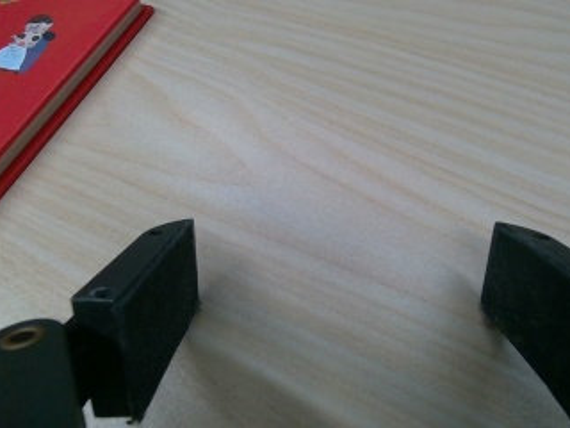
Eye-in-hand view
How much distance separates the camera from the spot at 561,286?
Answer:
65mm.
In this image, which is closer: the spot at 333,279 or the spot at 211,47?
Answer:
The spot at 333,279.
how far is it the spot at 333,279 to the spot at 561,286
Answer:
53mm.
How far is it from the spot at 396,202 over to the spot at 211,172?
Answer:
59mm.
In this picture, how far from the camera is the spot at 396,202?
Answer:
116mm.
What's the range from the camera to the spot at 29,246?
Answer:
113mm.
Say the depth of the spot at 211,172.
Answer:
124mm.
